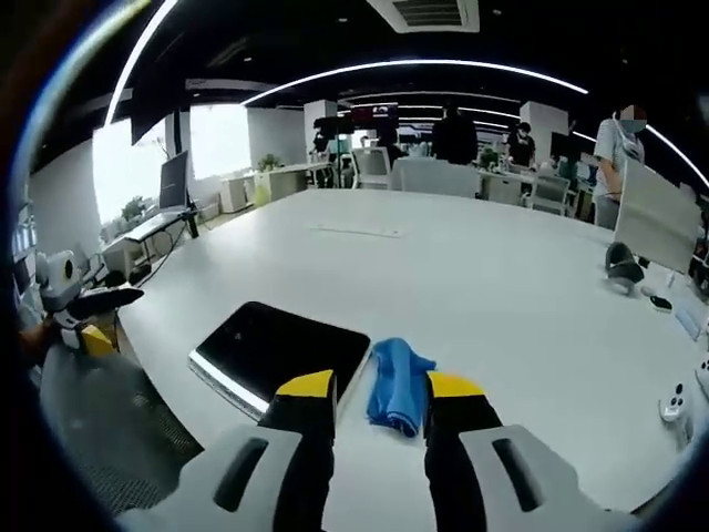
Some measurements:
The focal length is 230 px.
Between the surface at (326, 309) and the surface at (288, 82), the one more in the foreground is the surface at (326, 309).
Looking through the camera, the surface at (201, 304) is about 36.4 centimeters away.
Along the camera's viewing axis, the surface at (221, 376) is 22.7 centimeters out.
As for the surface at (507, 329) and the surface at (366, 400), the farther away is the surface at (507, 329).
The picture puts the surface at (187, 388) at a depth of 20.5 centimeters.
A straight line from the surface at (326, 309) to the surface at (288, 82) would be 534.7 centimeters long.
